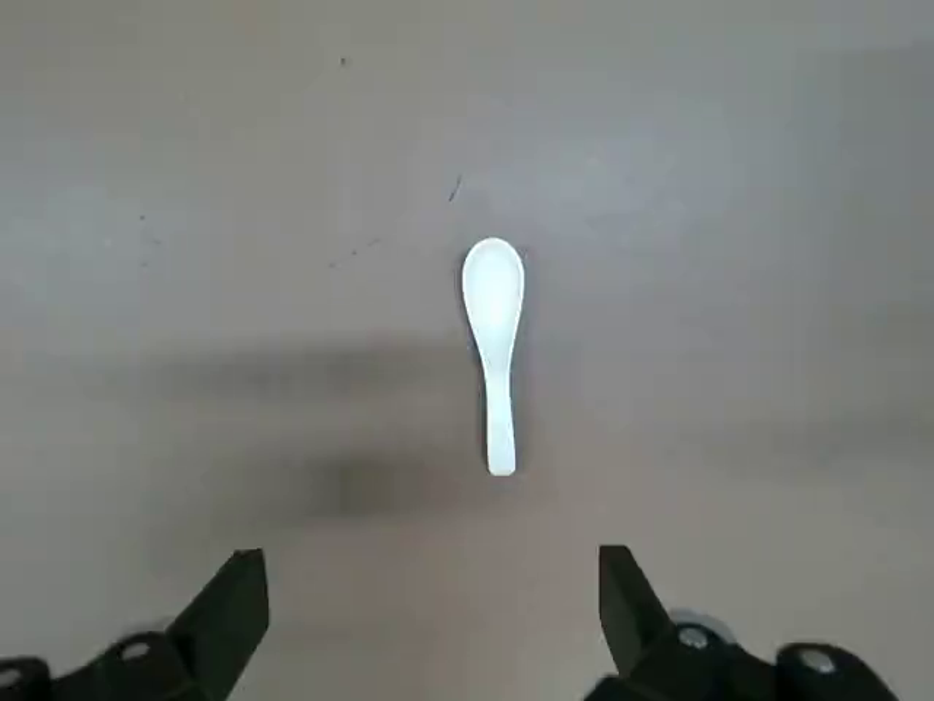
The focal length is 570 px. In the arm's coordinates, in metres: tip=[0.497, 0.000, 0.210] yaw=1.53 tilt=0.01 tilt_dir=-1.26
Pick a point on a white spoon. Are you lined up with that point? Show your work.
White spoon: pixel (493, 276)
Spot straight below the gripper: (460, 401)
Error right in the picture ≈ 0.021 m
Error up in the picture ≈ 0.077 m
Picture right, in the arm's axes = (cos(yaw), sin(yaw)) = (cos(1.53), sin(1.53)) = (0.041, 0.999)
Picture up, in the arm's axes = (-sin(yaw), cos(yaw)) = (-0.999, 0.041)
Move = error right × picture right + error up × picture up = 0.021 × (0.041, 0.999) + 0.077 × (-0.999, 0.041) = (-0.076, 0.024) m
Target = tip + move = (0.497, 0.000) + (-0.076, 0.024) = (0.421, 0.024) m
Distance to move = √((-0.076)² + 0.024²) = 0.080 m
Lined up (within 0.02 m)? 0.080 ≥ 0.02, so no
